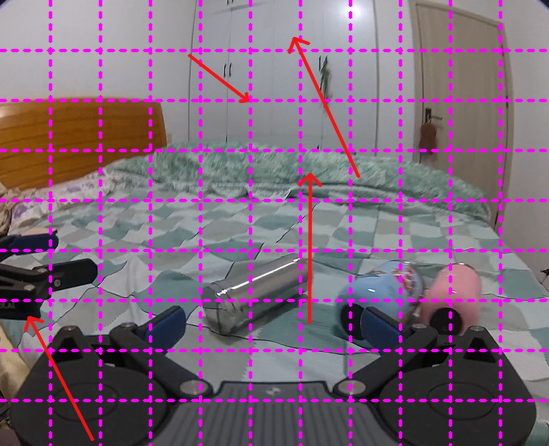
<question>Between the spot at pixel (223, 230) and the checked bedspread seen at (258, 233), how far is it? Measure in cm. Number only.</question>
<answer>8.9</answer>
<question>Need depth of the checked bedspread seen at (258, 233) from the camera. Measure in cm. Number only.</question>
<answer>62.2</answer>
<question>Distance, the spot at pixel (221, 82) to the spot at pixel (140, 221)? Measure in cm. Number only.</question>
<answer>198.4</answer>
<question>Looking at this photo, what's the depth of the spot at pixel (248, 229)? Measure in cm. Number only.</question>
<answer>65.0</answer>
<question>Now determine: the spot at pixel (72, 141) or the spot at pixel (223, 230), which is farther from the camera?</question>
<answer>spot at pixel (72, 141)</answer>
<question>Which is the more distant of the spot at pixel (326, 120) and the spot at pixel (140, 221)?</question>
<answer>spot at pixel (326, 120)</answer>
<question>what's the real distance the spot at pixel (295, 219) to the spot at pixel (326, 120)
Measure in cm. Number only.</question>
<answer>158.8</answer>
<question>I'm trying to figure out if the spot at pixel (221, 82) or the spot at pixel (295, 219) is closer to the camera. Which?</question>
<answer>spot at pixel (295, 219)</answer>
